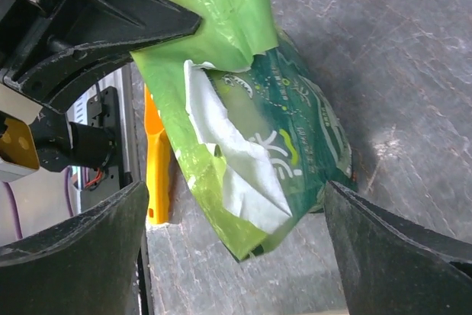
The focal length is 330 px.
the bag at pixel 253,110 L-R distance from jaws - right by 11 millimeters
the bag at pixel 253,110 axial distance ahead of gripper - 61 millimeters
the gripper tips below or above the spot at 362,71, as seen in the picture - below
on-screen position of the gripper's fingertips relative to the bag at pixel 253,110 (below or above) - below
